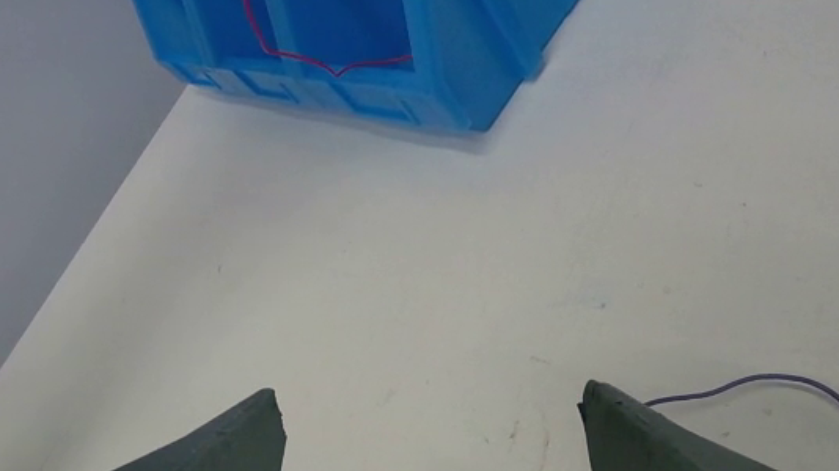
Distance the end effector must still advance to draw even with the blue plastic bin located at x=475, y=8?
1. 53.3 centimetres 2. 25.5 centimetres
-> 2.
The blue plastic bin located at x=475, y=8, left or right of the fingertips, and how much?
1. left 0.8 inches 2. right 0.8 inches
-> 2.
